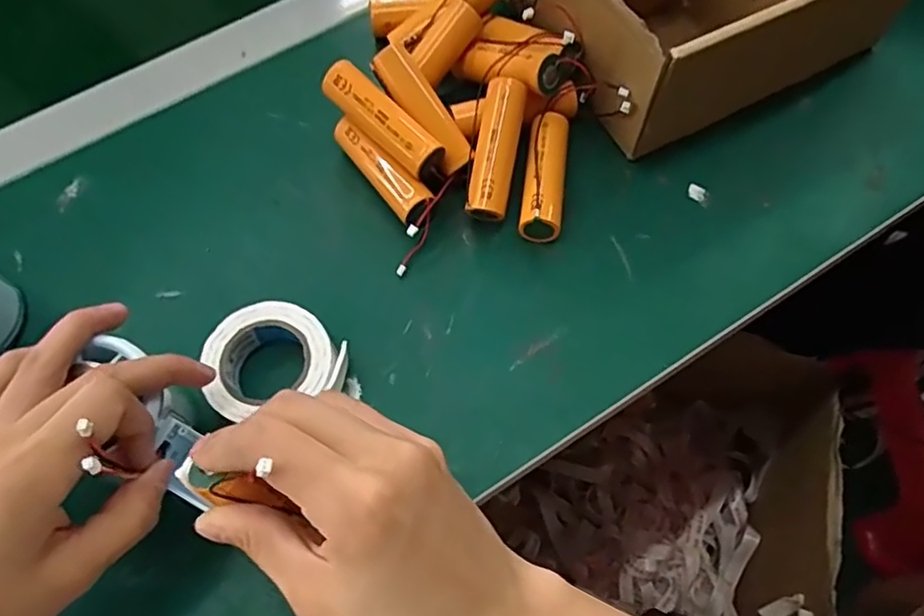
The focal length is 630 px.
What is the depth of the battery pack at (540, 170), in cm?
34.3
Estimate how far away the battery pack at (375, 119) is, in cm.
33.2
